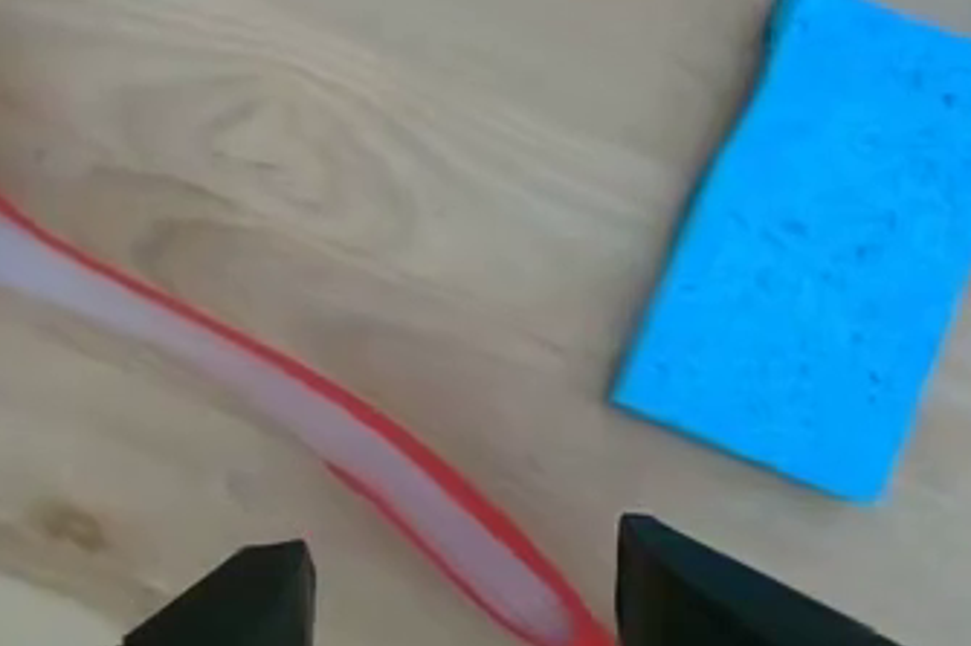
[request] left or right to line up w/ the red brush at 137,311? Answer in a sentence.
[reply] Relative to my fingers, the red brush at 137,311 is on my left.
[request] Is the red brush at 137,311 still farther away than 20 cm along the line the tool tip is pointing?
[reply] nope
